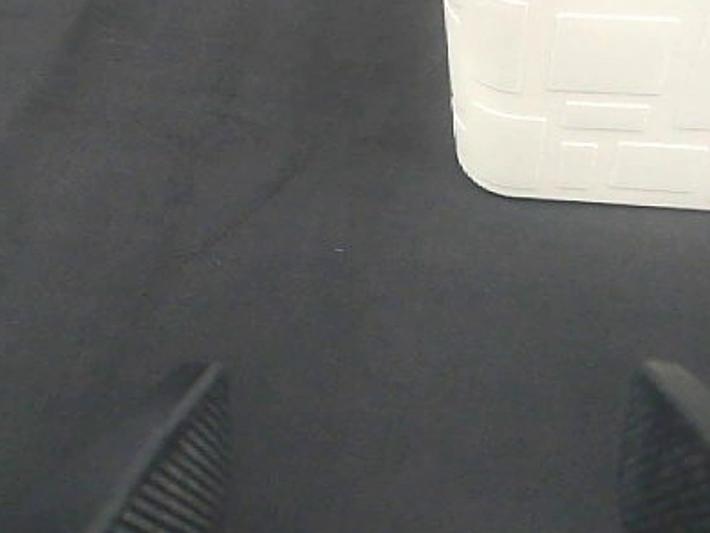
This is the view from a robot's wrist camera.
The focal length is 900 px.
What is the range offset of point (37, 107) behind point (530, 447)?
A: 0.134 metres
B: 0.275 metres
A

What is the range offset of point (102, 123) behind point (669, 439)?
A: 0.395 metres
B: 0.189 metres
A

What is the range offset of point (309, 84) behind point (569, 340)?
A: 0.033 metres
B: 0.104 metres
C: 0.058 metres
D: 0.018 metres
B

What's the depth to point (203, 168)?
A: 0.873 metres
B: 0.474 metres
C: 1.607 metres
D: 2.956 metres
B

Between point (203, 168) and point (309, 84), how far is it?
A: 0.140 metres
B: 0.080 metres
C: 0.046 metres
B

